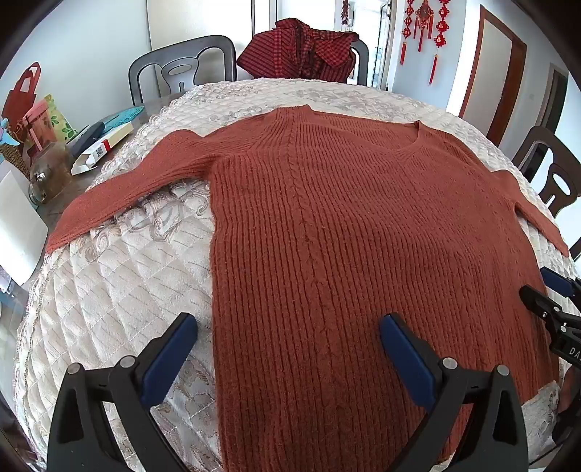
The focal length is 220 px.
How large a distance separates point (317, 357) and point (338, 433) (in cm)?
3.9

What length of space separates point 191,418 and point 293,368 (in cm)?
5.6

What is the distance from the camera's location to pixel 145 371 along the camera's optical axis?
5.8 cm

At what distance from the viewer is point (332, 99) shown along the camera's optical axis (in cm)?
33.0

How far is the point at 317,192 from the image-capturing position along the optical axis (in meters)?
0.150

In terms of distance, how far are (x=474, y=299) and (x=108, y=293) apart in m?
0.231

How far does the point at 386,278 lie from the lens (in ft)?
0.374

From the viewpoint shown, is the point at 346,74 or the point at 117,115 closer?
the point at 117,115

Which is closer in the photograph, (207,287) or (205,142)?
(207,287)

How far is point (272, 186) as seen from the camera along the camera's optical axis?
0.153m

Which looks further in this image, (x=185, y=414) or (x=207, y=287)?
(x=207, y=287)

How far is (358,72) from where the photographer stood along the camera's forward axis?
57.6 cm

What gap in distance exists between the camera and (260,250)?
122 mm

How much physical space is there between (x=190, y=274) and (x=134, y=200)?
94 millimetres

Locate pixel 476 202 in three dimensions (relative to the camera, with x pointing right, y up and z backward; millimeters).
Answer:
(187, 46, -158)

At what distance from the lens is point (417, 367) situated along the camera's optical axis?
0.064m

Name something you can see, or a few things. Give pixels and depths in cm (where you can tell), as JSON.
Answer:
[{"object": "glass jar", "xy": [49, 174]}, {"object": "rust-red knitted sweater", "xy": [327, 232], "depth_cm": 12.8}, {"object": "opened carton", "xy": [102, 149]}, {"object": "chair", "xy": [182, 65]}, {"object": "checked garment", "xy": [301, 49]}]

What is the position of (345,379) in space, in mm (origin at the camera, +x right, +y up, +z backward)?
(26, -58, -85)
